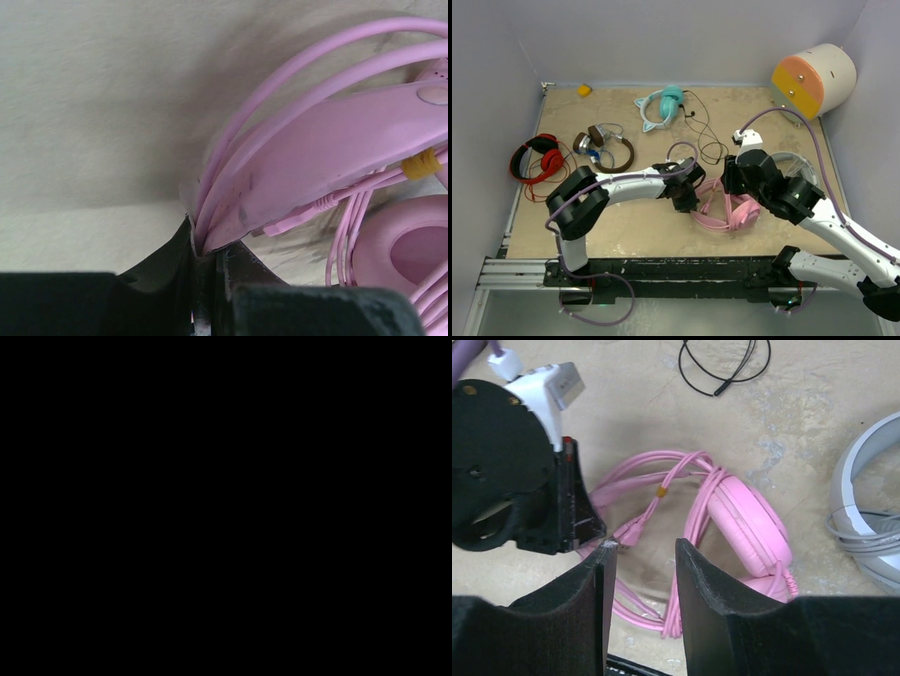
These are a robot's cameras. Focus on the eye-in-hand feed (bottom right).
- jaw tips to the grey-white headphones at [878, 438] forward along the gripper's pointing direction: 15.2 centimetres.
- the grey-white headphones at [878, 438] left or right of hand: Right.
